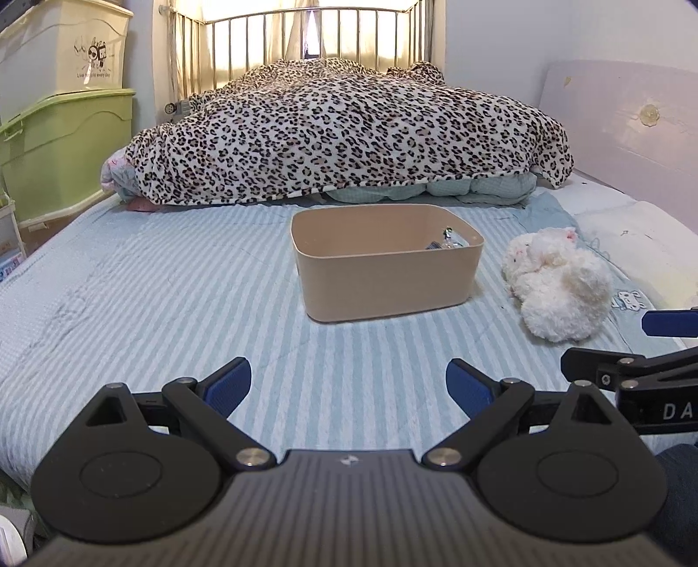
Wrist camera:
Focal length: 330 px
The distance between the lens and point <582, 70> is 93 centimeters.
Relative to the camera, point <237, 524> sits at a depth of 4 centimeters.
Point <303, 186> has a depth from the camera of 87 centimeters.
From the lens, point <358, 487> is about 5 centimeters away.
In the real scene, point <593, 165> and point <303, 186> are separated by 114 centimeters, point to point.
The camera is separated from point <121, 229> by 76 centimeters.
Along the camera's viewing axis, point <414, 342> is 44 centimeters out.
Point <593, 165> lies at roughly 99 centimeters from the camera.
